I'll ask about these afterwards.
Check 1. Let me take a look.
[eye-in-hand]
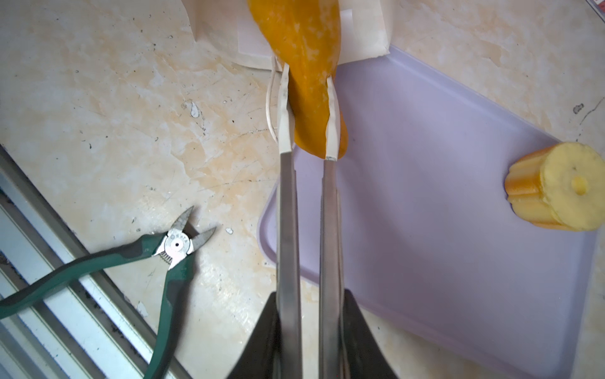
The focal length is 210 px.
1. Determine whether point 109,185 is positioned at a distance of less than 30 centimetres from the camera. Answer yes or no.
yes
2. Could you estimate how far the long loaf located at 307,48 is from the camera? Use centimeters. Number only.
12.5
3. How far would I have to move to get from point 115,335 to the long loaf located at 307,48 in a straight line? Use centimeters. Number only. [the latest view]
28.2
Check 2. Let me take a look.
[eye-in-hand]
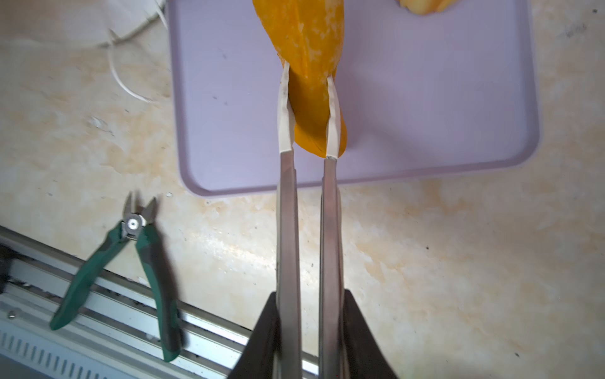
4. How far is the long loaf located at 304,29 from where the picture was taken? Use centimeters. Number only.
11.6
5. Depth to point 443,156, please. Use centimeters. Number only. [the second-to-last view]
25.6
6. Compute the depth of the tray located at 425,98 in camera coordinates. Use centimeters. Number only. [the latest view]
22.7
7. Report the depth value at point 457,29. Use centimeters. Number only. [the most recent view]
22.5
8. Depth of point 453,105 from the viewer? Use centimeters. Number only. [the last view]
22.5
